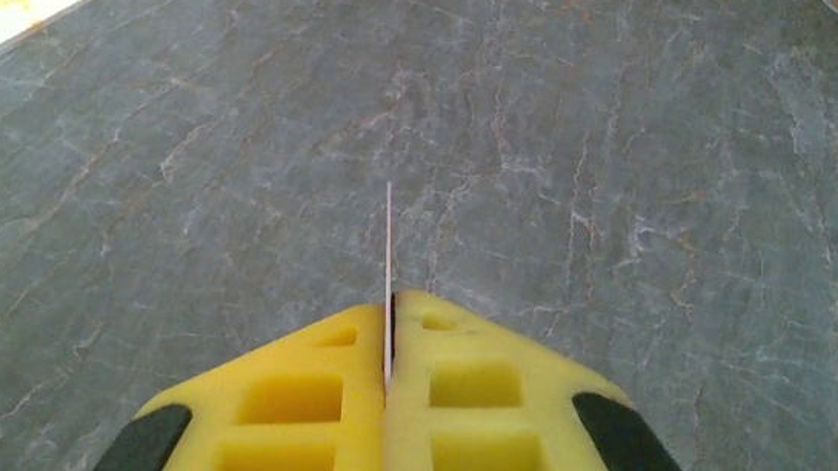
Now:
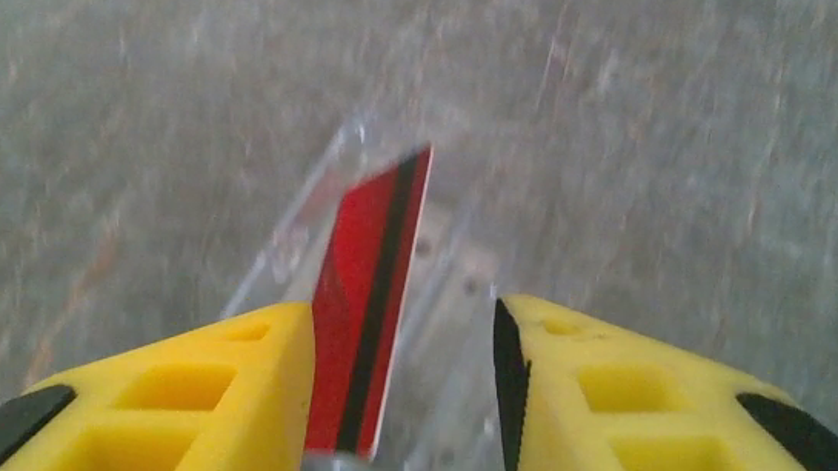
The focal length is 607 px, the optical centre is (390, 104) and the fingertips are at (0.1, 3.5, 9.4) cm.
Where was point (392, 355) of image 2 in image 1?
out of view
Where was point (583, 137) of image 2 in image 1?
[626, 310]
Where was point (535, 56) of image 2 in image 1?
[556, 223]
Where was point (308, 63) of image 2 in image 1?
[310, 250]
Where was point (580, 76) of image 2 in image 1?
[608, 241]
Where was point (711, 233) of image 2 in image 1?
[802, 420]
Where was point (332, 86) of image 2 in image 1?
[339, 274]
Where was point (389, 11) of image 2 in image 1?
[394, 187]
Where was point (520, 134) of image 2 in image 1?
[554, 312]
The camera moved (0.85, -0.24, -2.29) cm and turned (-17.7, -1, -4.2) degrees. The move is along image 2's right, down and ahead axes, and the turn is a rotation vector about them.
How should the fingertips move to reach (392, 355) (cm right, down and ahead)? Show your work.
In image 1: out of view, so can't triangulate
Estimated depth ≈ 16.4 cm
Right of the camera = (x - centre x) × depth / focal length = (392 - 390) × 16.4 / 607 = 0.1 cm
Down from the camera = (y - centre y) × depth / focal length = (355 - 104) × 16.4 / 607 = 6.8 cm
From the fingertips = (right, down, depth) - fingertips = (0.1, 6.8, 16.4) - (0.1, 3.5, 9.4) = (0.0, 3.3, 7.0) cm
Would the fingertips close on that exact spot? no
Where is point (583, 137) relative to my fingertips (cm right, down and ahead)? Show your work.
In image 1: (626, 310)
Lens distortion: small
With the camera's turn undone = (626, 310) rotated by (17.7, 1, 4.2) degrees = (616, 132)
Shift in x = 616 - 583 = 33 px
Pixels from centre = 616 - 390 = 226 px
Depth = (focal length × move right - pixels from centre × move ahead) / shift = (607 × 0.85 - 226 × (-2.29)) / 33 = (515.95 - (-517.54)) / 33 = 1033.49 / 33 = 31.3 cm
Right of the camera = (x - centre x) × depth / focal length = (583 - 390) × 31.3 / 607 = 10.0 cm
Down from the camera = (y - centre y) × depth / focal length = (137 - 104) × 31.3 / 607 = 1.7 cm
From the fingertips = (right, down, depth) - fingertips = (10.0, 1.7, 31.3) - (0.1, 3.5, 9.4) = (9.9, -1.8, 21.9) cm
Would the fingertips close on that exact spot? no
